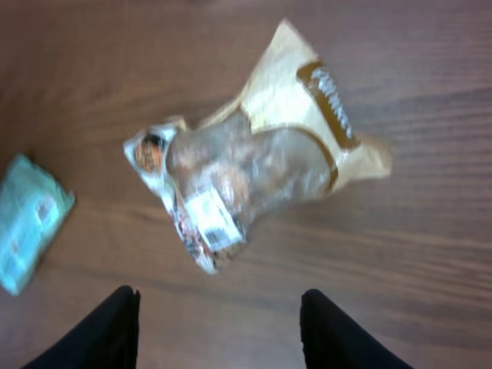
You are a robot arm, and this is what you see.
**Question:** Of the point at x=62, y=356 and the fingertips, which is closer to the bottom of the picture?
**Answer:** The point at x=62, y=356 is nearer the bottom of the picture than the fingertips.

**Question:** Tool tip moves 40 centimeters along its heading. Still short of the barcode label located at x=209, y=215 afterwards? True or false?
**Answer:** False.

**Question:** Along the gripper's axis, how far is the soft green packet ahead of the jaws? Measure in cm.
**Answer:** Still 23.3 centimeters.

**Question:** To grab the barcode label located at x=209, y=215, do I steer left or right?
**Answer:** The answer is left.

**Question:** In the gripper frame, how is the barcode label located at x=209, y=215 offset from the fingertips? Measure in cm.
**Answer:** You'd move 1.7 centimeters to the left, 7.0 centimeters down and 17.1 centimeters forward.

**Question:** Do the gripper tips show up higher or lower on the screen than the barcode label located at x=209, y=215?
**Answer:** The gripper tips are lower in the camera image.

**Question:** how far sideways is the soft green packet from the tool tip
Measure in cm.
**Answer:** 20.8 centimeters to the left, more or less.

